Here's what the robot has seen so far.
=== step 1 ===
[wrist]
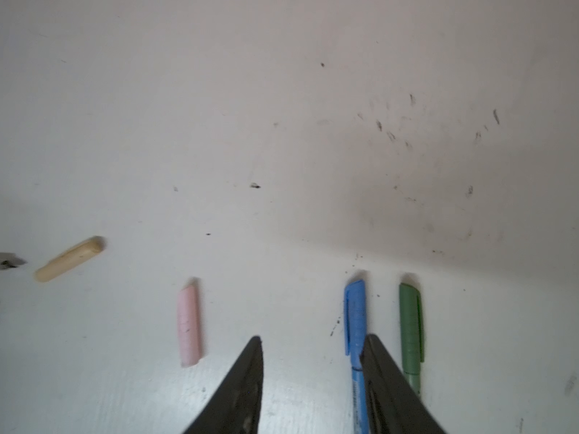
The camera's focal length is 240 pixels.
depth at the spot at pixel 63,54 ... 30 centimeters.
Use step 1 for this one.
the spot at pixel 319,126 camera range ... 22 centimeters.
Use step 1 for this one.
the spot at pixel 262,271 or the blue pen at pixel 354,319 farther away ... The spot at pixel 262,271.
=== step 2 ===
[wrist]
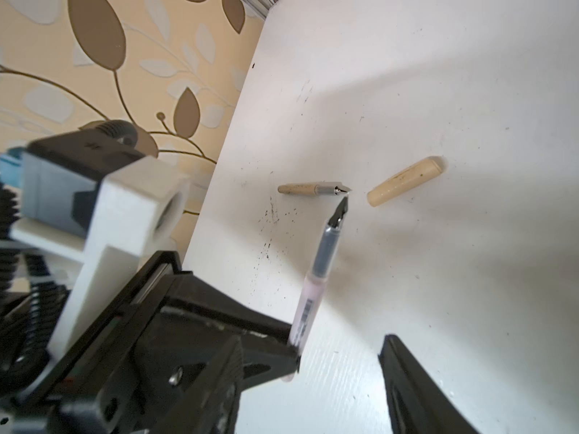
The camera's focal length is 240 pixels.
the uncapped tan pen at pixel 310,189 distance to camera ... 27 centimeters.
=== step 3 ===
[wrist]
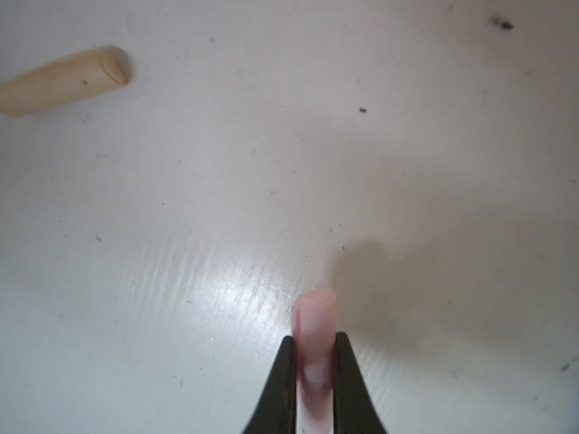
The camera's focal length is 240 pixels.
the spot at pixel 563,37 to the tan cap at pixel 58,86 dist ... 20 centimeters.
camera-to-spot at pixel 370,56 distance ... 9 centimeters.
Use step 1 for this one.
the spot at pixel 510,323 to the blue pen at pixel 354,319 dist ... 12 centimeters.
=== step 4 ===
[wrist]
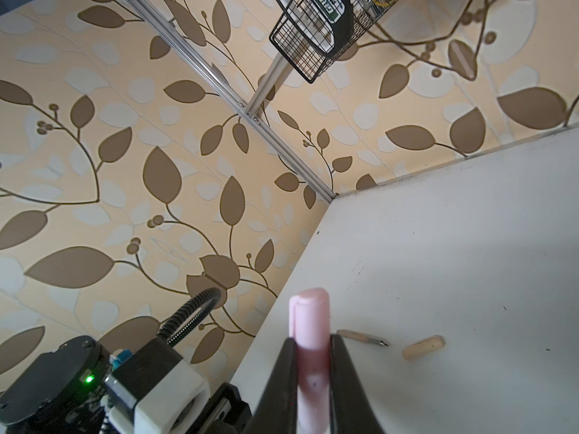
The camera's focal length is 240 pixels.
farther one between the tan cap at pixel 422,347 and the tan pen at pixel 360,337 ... The tan pen.
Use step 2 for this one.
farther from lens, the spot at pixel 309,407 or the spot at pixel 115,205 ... The spot at pixel 309,407.
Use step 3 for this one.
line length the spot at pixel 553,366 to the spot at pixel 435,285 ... 6 centimeters.
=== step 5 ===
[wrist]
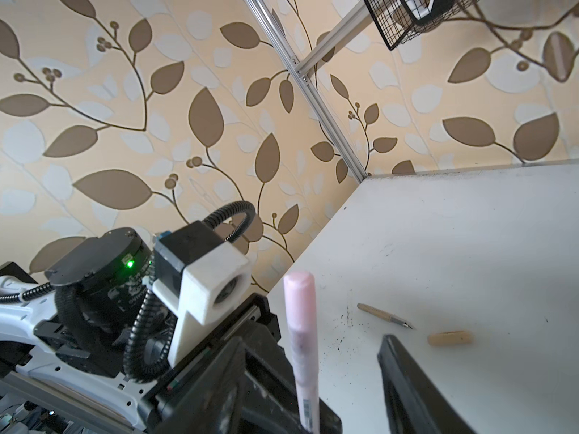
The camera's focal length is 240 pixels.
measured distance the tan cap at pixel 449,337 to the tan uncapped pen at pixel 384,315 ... 11 centimeters.
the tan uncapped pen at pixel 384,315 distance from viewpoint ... 43 centimeters.
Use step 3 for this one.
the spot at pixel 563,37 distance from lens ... 8 centimeters.
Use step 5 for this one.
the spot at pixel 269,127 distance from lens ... 81 centimeters.
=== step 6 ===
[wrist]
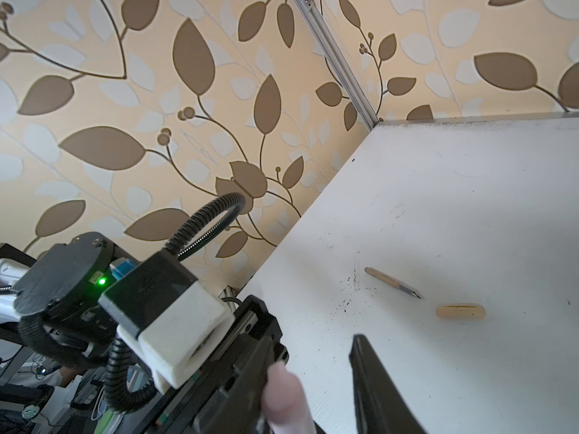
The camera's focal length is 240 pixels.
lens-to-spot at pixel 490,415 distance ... 25 centimeters.
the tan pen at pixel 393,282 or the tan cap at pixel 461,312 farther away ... The tan pen.
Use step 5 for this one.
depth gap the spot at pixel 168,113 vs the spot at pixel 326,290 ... 10 centimeters.
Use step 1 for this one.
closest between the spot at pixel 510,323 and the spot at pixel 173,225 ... The spot at pixel 510,323.
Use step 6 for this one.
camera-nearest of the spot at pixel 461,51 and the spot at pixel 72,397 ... The spot at pixel 461,51.
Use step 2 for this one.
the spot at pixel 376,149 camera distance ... 22 centimeters.
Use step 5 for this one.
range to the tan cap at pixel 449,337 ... 33 centimeters.
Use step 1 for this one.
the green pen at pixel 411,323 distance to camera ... 17 centimeters.
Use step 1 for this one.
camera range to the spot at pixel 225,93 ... 25 centimeters.
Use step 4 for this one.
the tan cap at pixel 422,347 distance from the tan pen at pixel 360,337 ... 11 centimeters.
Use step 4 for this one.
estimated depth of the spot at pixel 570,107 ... 34 centimeters.
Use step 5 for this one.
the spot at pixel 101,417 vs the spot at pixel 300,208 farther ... The spot at pixel 300,208.
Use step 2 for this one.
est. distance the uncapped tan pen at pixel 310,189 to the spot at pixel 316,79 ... 17 centimeters.
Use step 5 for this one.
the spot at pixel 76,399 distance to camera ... 40 centimeters.
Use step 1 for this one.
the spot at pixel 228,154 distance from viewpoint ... 24 centimeters.
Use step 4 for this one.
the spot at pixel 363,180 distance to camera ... 78 centimeters.
